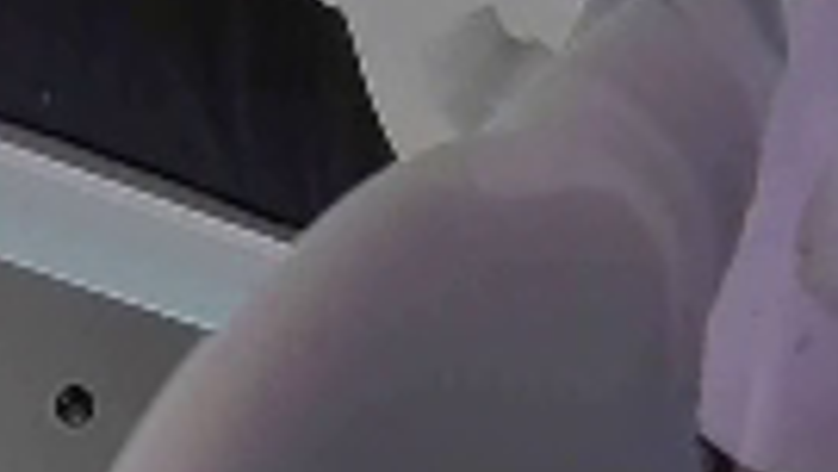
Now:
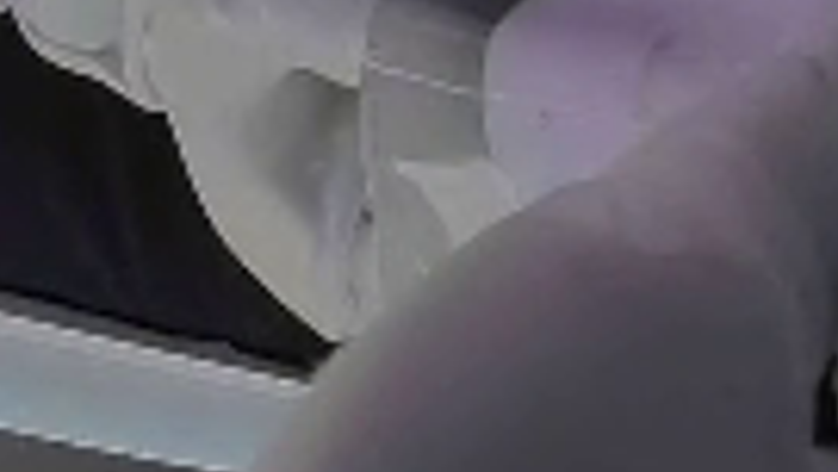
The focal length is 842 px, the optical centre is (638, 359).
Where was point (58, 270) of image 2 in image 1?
[171, 145]
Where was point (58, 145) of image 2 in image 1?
[180, 24]
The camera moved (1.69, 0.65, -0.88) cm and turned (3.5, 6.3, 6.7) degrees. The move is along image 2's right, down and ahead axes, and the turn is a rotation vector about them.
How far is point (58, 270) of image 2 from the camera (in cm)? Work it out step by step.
Match in image 1: (171, 145)
Lens distortion: too large to triangulate
Estimated depth: about 141.6 cm
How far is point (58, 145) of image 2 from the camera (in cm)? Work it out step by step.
Match in image 1: (180, 24)
Lens distortion: too large to triangulate
Estimated depth: about 126.8 cm
